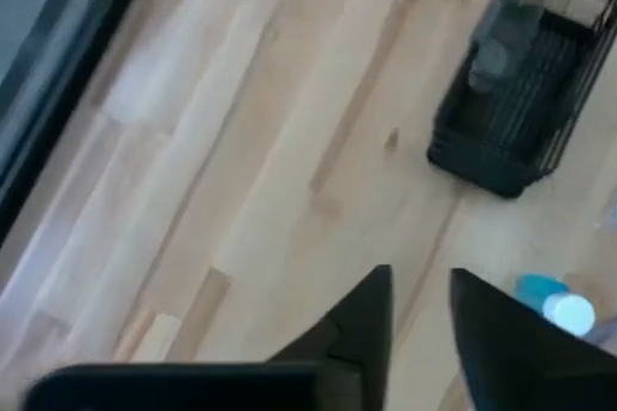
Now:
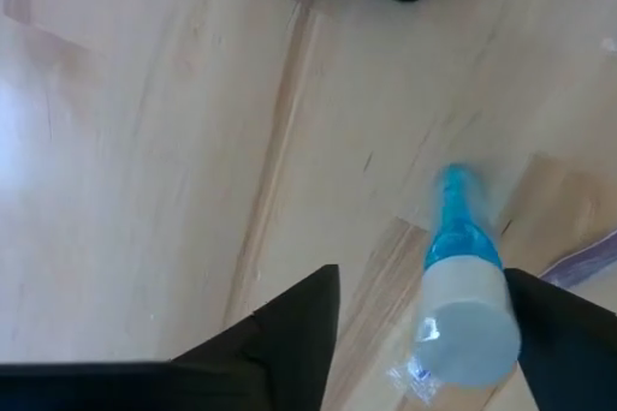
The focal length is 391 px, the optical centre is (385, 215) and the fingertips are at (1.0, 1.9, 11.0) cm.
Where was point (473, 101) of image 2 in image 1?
[536, 243]
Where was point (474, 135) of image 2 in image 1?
[537, 260]
